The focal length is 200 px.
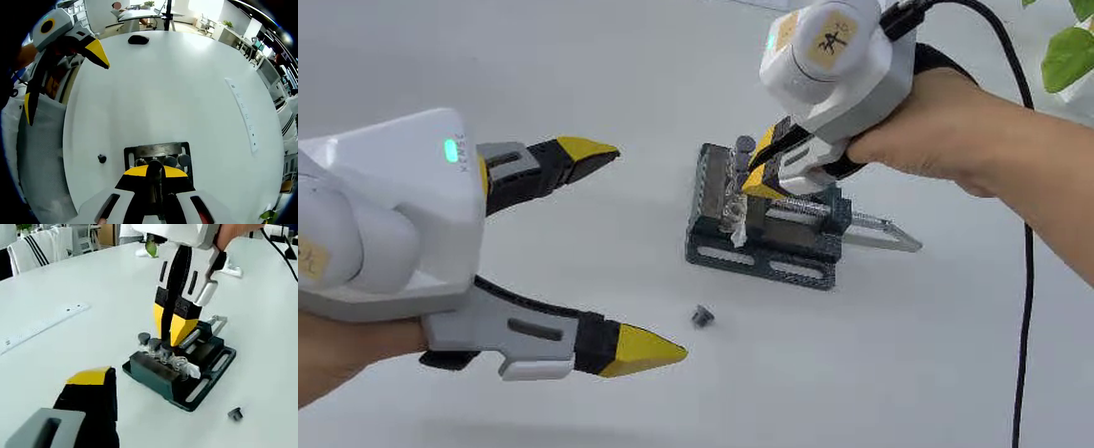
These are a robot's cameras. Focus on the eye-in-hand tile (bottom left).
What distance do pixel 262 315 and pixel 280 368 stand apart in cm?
19.1

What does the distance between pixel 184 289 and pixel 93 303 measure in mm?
379

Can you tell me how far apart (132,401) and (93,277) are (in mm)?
581

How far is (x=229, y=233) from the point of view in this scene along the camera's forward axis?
18.6cm

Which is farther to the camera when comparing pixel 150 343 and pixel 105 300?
pixel 105 300

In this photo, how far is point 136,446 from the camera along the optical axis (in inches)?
8.85

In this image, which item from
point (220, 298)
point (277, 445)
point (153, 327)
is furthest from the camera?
point (220, 298)

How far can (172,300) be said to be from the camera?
0.249 metres

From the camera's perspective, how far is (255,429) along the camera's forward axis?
0.214m

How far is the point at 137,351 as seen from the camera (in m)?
0.303

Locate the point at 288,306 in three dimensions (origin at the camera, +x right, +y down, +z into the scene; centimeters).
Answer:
(38.0, -6.6, 45.2)

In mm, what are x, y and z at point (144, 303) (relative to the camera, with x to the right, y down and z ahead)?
(-12, -84, 533)

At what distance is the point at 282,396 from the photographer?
242mm

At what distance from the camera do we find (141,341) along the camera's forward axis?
295 millimetres

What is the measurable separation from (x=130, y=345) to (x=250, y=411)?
24.1 cm

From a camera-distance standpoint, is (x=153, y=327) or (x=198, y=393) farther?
(x=153, y=327)

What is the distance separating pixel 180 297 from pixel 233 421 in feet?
0.572

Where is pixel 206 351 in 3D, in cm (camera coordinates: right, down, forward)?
(9.2, 2.5, 31.7)

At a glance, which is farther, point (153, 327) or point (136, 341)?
point (153, 327)

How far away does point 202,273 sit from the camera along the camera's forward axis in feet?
0.672

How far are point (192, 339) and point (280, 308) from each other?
1.006 feet

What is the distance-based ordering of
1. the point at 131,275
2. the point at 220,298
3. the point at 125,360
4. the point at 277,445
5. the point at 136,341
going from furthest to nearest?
the point at 131,275 → the point at 220,298 → the point at 136,341 → the point at 125,360 → the point at 277,445

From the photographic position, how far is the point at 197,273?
209mm
